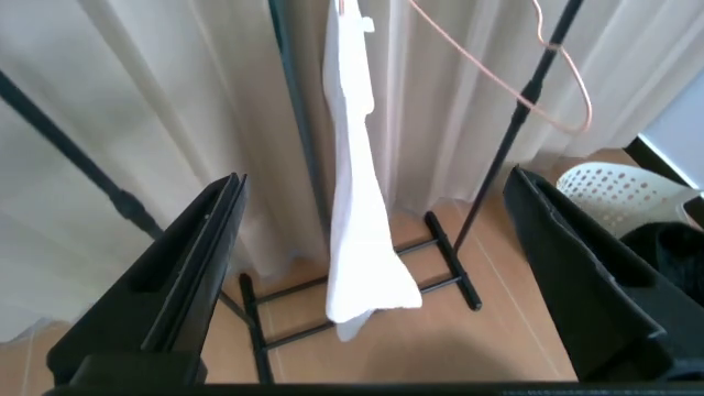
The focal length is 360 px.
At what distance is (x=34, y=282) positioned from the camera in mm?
942

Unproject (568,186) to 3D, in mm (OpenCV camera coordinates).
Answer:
(750, -44, 1212)

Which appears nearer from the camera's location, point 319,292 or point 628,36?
point 628,36

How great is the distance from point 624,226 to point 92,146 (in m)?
1.59

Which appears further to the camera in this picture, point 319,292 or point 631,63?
point 319,292

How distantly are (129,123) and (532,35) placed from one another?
2.862 ft

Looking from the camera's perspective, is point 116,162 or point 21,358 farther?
point 21,358

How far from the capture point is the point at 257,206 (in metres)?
1.06

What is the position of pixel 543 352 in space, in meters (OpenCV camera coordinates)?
(0.644, 0.506, 1.168)

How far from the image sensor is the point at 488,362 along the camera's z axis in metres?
1.16

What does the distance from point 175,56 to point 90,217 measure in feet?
1.58

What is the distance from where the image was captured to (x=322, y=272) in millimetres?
1377

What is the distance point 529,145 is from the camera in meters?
1.11

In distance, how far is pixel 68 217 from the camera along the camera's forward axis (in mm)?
797

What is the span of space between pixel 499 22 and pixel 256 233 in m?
0.87

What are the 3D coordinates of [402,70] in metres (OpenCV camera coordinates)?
(0.118, -0.285, 0.790)

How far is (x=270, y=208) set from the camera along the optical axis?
1.12 m

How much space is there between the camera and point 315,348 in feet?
3.99

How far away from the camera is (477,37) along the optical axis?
76.4 centimetres

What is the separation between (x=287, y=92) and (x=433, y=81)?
0.35 meters

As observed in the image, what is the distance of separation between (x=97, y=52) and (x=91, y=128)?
14.8cm
